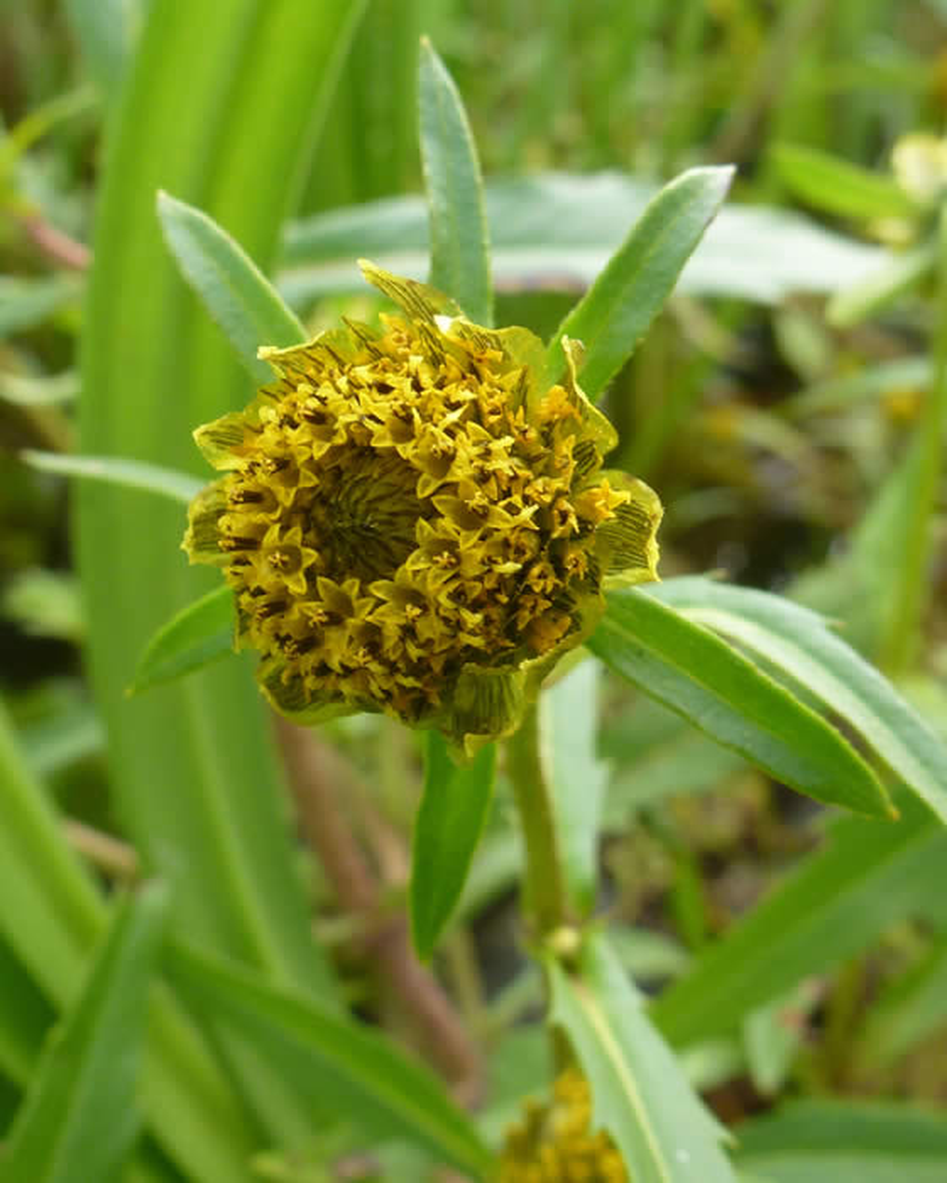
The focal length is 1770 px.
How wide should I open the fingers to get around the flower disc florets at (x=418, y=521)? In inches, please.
0.7
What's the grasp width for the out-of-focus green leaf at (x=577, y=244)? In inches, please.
0.3
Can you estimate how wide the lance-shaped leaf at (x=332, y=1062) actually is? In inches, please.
0.2
